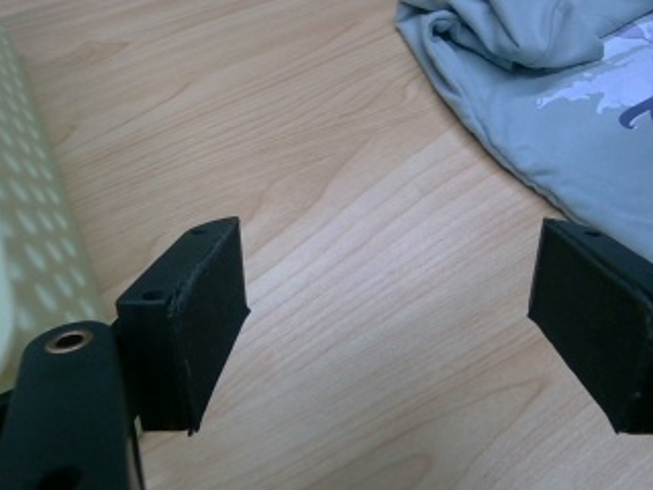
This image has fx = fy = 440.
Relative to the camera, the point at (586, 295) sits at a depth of 8.3 cm.
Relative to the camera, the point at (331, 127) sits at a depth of 22.8 cm.
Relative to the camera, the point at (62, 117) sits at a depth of 24.8 cm.
